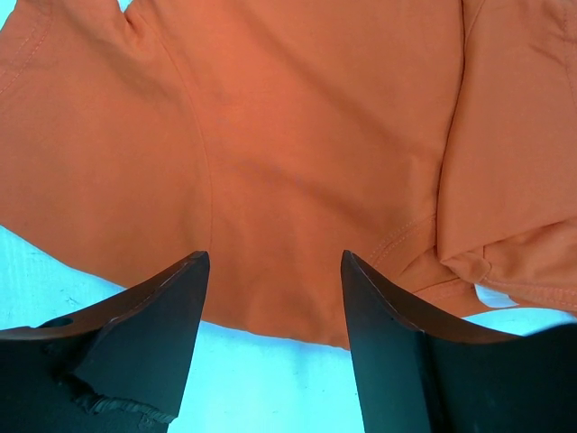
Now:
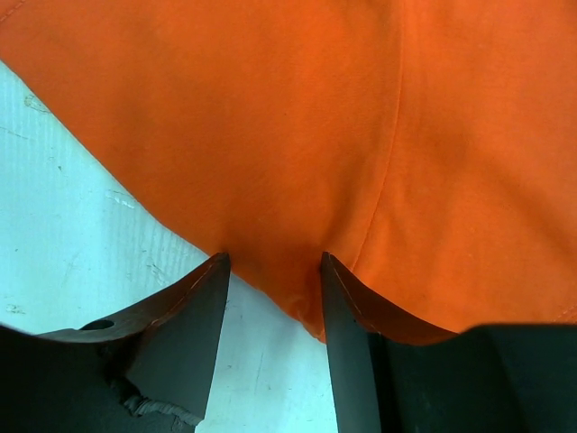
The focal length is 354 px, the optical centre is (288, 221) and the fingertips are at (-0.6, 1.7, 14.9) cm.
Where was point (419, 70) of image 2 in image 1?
[213, 128]
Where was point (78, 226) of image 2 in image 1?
[12, 284]
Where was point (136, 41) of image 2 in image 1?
[28, 153]
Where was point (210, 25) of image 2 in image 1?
[76, 133]
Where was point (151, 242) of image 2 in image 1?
[65, 283]
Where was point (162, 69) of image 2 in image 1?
[51, 165]
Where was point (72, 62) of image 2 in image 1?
out of view
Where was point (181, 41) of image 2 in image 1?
[59, 146]
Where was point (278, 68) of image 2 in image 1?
[125, 148]
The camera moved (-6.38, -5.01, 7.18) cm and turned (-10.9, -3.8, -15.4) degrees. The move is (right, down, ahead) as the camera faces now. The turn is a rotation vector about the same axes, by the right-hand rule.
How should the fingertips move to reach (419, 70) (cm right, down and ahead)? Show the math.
Same point in image 1: (213, 128)
Lens distortion: small
Without the rotation = (213, 128) rotated by (10.9, 3.8, 15.4) degrees = (271, 38)
Parallax in x = 271 - 419 = -148 px
Pixels from centre = 271 - 288 = -17 px
Depth = (focal length · move right - pixels from centre · move ahead) / parallax = (354 · (-6.38) - (-17) · 7.18) / (-148) = (-2258.52 - (-122.06)) / (-148) = -2136.46 / (-148) = 14.4 cm
Right of the camera = (x - centre x) · depth / focal length = (419 - 288) · 14.4 / 354 = 5.3 cm
Down from the camera = (y - centre y) · depth / focal length = (70 - 221) · 14.4 / 354 = -6.1 cm
Offset = (right, down, depth) - fingertips = (5.3, -6.1, 14.4) - (-0.6, 1.7, 14.9) = (5.9, -7.8, -0.5) cm
Would the fingertips close on that exact spot? no
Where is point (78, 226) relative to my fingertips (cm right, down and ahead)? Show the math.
Same point in image 1: (12, 284)
Lens distortion: small
Without the rotation = (12, 284) rotated by (10.9, 3.8, 15.4) degrees = (49, 147)
Parallax in y = 147 - 226 = -79 px
Pixels from centre = 147 - 221 = -74 px
Depth = (focal length · move down - pixels from centre · move ahead) / parallax = (354 · (-5.01) - (-74) · 7.18) / (-79) = (-1773.54 - (-531.32)) / (-79) = -1242.22 / (-79) = 15.7 cm
Right of the camera = (x - centre x) · depth / focal length = (78 - 288) · 15.7 / 354 = -9.3 cm
Down from the camera = (y - centre y) · depth / focal length = (226 - 221) · 15.7 / 354 = 0.2 cm
Offset = (right, down, depth) - fingertips = (-9.3, 0.2, 15.7) - (-0.6, 1.7, 14.9) = (-8.7, -1.5, 0.8) cm
Would the fingertips close on that exact spot? no
